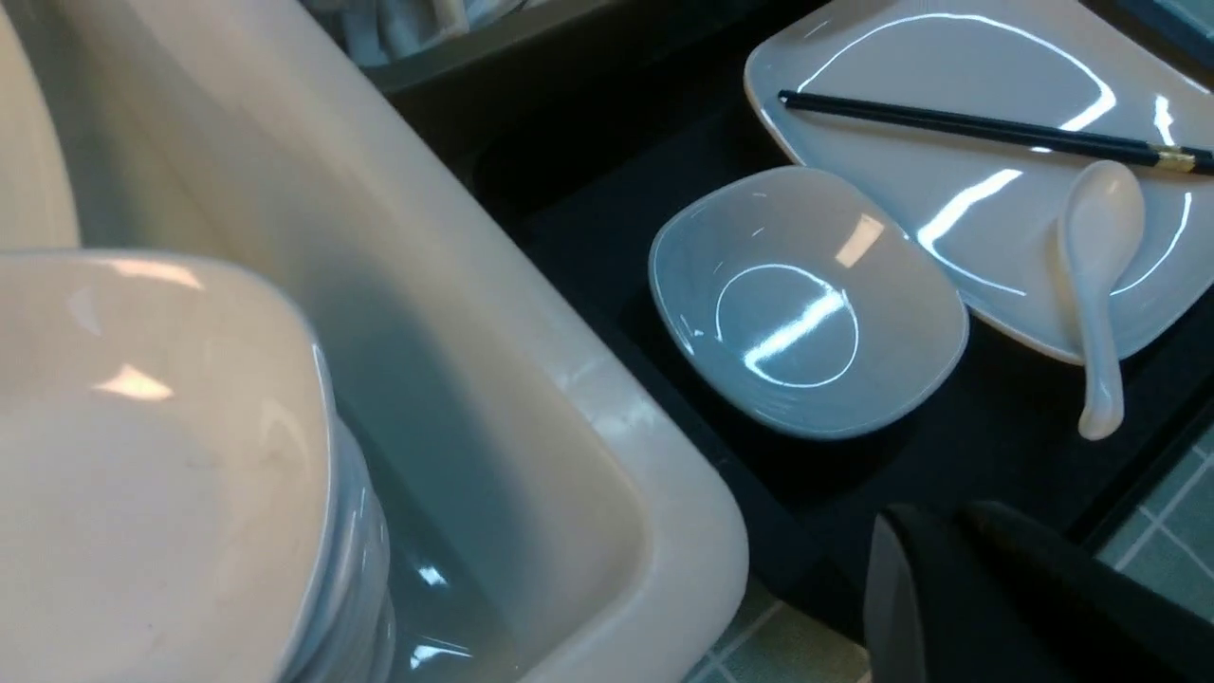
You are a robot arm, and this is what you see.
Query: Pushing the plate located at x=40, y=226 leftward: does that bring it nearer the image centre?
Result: no
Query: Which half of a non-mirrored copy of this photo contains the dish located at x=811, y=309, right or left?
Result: right
